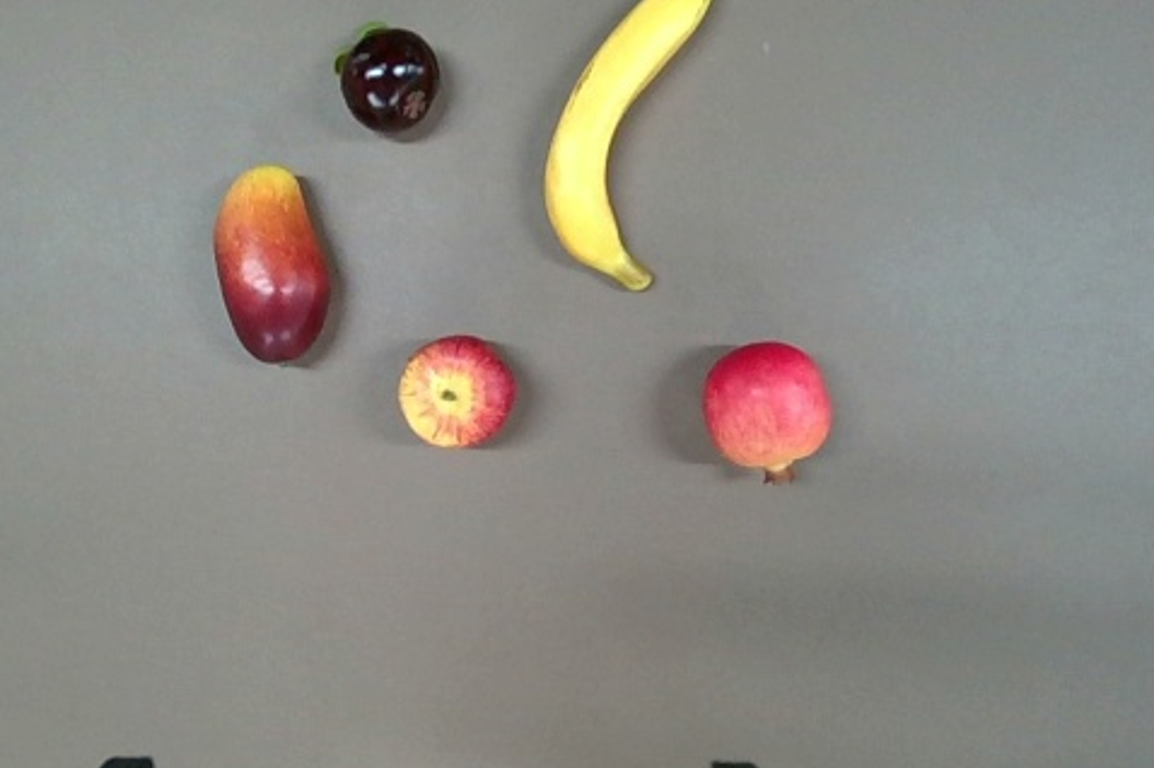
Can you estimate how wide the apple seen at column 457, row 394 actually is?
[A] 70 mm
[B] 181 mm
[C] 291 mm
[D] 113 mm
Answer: [A] 70 mm
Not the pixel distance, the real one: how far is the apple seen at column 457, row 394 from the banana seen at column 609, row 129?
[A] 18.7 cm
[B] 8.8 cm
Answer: [A] 18.7 cm
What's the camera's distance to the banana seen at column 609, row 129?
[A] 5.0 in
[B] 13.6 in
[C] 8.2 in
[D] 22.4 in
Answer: [D] 22.4 in
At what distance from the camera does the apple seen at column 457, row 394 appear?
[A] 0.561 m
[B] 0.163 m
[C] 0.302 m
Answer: [A] 0.561 m
